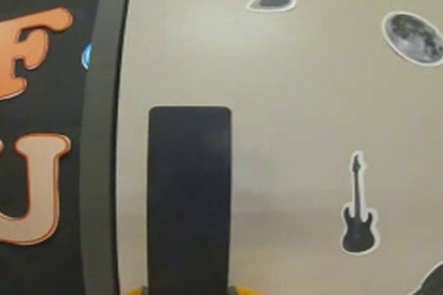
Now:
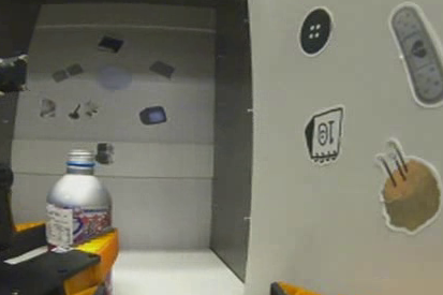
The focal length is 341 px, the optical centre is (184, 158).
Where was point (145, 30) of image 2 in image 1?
hidden
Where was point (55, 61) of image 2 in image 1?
hidden
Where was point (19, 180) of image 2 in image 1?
hidden
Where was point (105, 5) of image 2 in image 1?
hidden
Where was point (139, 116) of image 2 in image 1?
hidden
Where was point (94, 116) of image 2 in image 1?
hidden
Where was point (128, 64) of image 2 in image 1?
hidden
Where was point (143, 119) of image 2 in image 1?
hidden
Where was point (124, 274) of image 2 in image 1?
out of view
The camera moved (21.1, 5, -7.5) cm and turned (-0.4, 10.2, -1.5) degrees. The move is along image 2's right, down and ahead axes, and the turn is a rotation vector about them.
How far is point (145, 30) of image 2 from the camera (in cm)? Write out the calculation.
Match in image 1: hidden, so can't triangulate
Depth ≈ 64.4 cm
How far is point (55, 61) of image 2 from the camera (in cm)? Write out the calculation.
Match in image 1: hidden, so can't triangulate
Depth ≈ 61.0 cm
